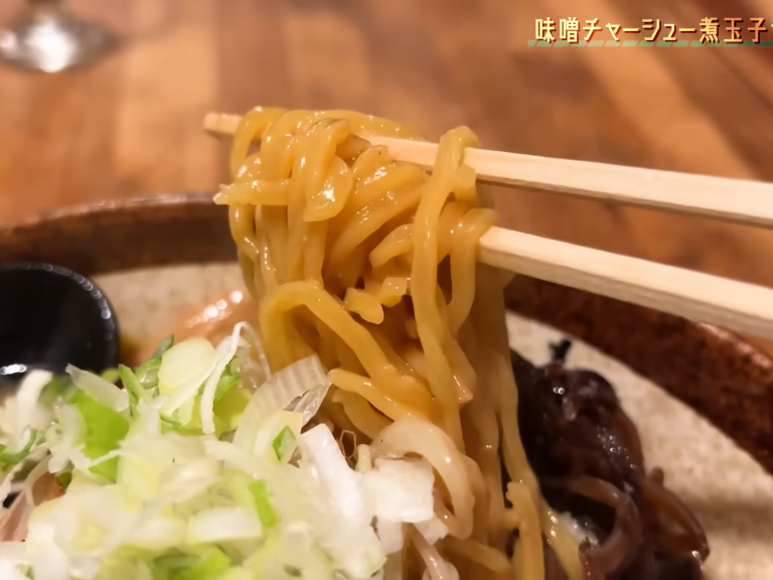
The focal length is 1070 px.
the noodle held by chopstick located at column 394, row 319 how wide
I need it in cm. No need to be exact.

Approx. 4 centimetres.

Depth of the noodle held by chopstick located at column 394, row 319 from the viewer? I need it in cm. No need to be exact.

Approx. 17 centimetres.

